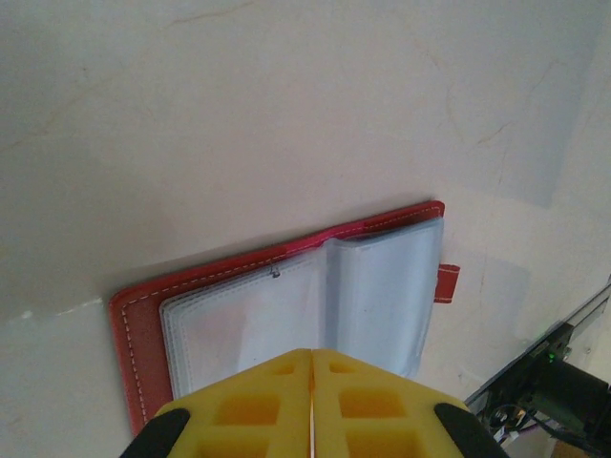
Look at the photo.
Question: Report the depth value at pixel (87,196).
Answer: 94mm.

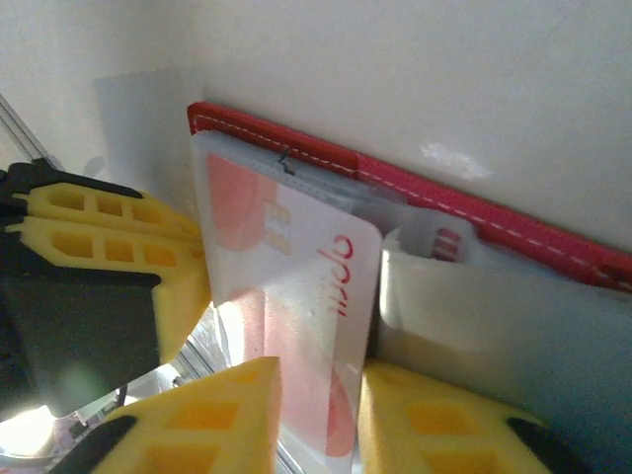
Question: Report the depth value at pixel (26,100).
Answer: 303mm.

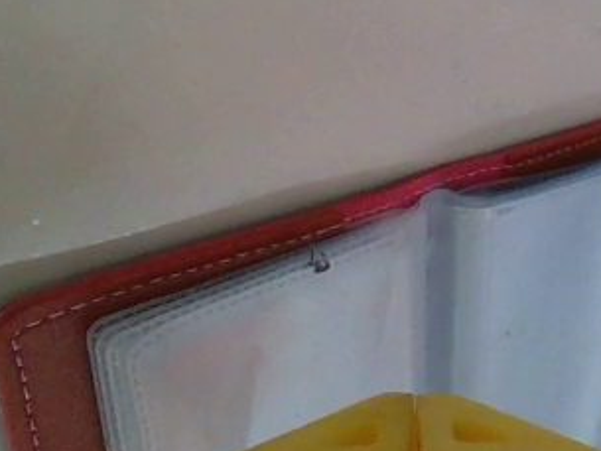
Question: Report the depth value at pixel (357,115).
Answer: 139mm.

